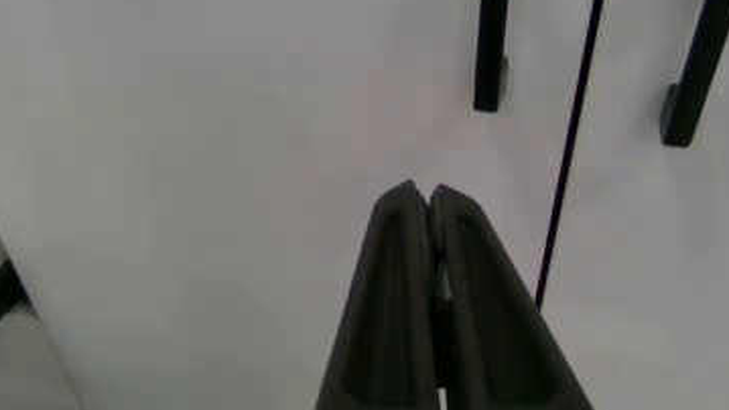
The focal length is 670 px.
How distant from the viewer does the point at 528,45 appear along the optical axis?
0.292 m

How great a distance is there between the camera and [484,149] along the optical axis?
33.0 centimetres

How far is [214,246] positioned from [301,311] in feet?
0.240

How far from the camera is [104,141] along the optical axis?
0.396 metres

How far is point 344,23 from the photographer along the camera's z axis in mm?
307

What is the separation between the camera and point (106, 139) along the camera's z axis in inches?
15.53

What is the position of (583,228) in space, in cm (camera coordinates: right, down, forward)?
(11.6, 1.3, 34.6)

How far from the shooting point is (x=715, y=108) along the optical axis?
288mm

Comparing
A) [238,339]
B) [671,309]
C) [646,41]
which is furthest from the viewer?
[238,339]

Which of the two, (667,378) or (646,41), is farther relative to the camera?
(667,378)

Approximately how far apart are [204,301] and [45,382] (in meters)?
0.259

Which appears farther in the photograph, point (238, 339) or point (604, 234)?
point (238, 339)

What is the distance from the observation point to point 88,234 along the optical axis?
458 mm

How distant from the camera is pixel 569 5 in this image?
277 mm

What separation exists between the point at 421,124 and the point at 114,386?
410 millimetres

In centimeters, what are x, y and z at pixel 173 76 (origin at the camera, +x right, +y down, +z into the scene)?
(-10.0, -6.8, 35.2)

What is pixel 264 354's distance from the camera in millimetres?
491

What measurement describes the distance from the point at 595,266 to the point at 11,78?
34.4cm

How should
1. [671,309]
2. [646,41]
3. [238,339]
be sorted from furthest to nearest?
[238,339] > [671,309] > [646,41]

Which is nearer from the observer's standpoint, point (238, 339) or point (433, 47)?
point (433, 47)

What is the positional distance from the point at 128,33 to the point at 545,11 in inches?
8.08

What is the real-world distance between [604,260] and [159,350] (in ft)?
1.155

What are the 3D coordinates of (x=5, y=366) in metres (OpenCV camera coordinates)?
(-0.339, 0.153, 0.626)
